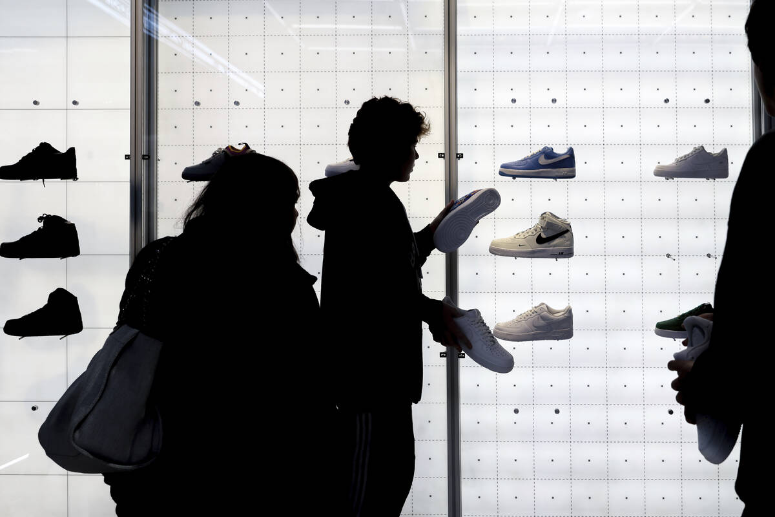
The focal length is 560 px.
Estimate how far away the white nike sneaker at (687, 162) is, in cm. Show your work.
Edge pixels: (654, 168), (729, 168)
Physical size across the line of sight ≈ 38.7 cm
Size in the image = 729 − 654 = 75 px
Distance = focal length × physical size ÷ size in the image = 560 × 38.7 ÷ 75 = 289.0 cm
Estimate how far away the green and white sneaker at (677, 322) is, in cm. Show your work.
Edge pixels: (654, 333), (712, 308)
Physical size across the line of sight ≈ 32.0 cm
Size in the image = √((712 − 654)² + (333 − 308)²) = 63 px
Distance = focal length × physical size ÷ size in the image = 560 × 32.0 ÷ 63 = 284.4 cm
